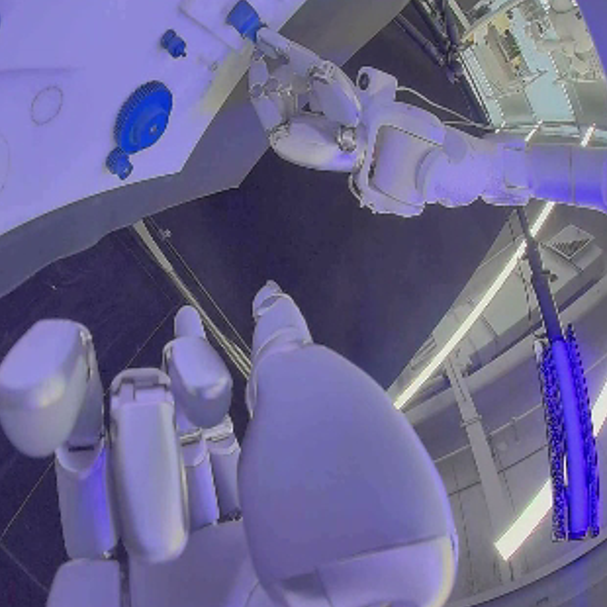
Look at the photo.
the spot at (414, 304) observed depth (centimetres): 138.9
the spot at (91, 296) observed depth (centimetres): 58.9
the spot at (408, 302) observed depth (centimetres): 137.7
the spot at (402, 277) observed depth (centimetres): 133.6
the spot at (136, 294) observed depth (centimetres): 72.5
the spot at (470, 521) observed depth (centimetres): 194.9
